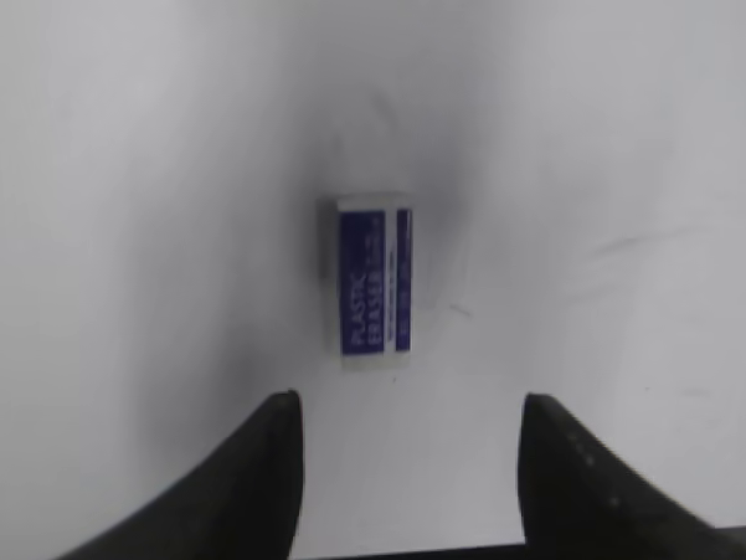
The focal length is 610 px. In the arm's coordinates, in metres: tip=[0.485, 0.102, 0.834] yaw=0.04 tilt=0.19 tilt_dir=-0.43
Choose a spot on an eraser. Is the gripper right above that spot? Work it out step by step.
Eraser: at (370, 277)
Going straight down, the gripper lands at: (375, 310)
Offset right in the image ~ -0.002 m
Offset up in the image ~ 0.010 m
Image right, in the arm's axes = (cos(yaw), sin(yaw)) = (cos(0.04), sin(0.04)) = (0.999, 0.040)
Image up, in the arm's axes = (-sin(yaw), cos(yaw)) = (-0.040, 0.999)
Move = offset right * image right + offset up * image up = -0.002 * (0.999, 0.040) + 0.010 * (-0.040, 0.999) = (-0.002, 0.010) m
New position = tip + move = (0.485, 0.102) + (-0.002, 0.010) = (0.483, 0.112) m
Length of the move = sqrt((-0.002)**2 + 0.010**2) = 0.010 m
Lined up (within 0.02 m)? 0.010 < 0.02, so yes
